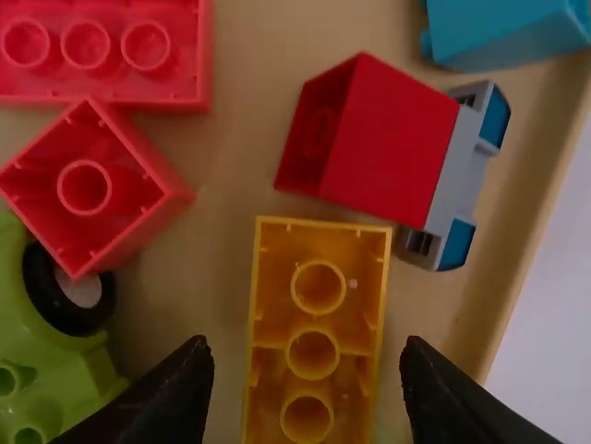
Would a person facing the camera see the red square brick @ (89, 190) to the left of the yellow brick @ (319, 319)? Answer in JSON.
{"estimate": "no"}
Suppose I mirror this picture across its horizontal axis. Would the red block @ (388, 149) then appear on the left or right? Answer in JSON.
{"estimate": "right"}
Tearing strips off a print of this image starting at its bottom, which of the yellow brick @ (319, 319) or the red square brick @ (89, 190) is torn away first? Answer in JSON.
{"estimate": "the yellow brick"}
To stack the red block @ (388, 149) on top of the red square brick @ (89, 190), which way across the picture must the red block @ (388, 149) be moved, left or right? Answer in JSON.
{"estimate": "left"}
